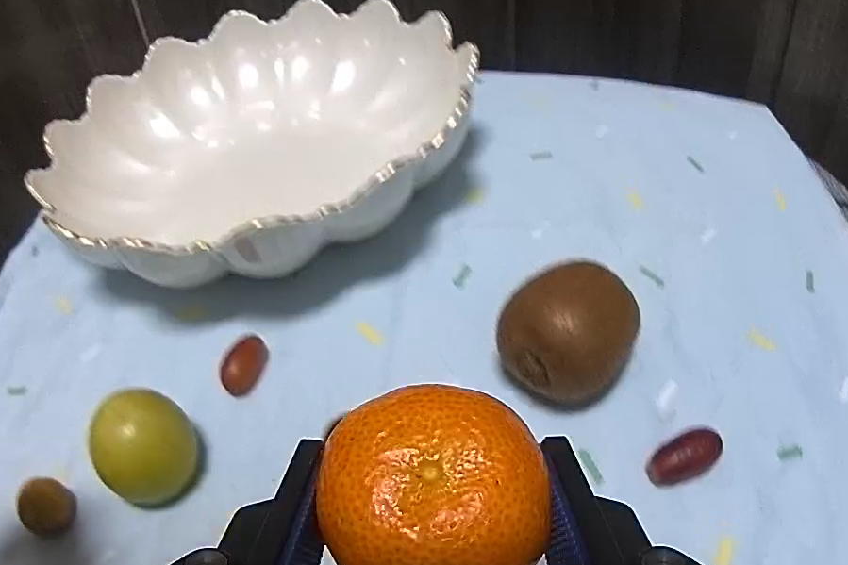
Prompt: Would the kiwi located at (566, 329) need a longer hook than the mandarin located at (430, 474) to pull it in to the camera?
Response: Yes

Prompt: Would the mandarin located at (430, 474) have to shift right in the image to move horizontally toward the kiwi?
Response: Yes

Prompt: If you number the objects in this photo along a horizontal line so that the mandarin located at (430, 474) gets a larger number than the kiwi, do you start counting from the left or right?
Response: Right

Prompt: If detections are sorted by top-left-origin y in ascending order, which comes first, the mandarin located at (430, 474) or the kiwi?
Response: The kiwi

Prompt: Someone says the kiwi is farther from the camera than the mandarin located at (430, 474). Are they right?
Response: Yes

